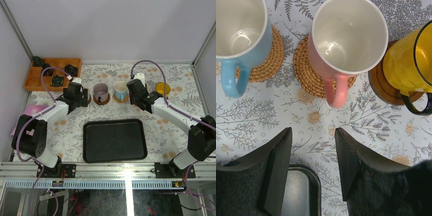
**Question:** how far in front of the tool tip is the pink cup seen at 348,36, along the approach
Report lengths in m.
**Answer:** 0.149

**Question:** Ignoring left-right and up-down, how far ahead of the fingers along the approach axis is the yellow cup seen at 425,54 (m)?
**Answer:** 0.170

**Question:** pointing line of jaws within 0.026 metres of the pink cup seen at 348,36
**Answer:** no

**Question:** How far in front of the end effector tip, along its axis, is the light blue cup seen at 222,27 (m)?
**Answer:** 0.143

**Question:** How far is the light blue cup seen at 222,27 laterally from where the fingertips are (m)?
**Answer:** 0.117 left

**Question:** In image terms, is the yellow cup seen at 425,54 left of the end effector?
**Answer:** no

